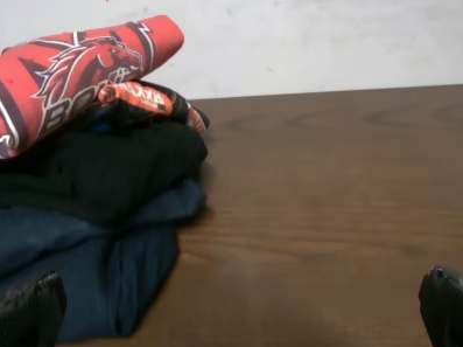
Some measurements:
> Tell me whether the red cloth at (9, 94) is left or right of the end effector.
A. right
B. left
B
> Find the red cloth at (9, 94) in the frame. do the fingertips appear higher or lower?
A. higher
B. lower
B
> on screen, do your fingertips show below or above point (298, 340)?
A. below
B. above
B
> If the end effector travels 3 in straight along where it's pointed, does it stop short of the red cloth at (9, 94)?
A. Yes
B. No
A
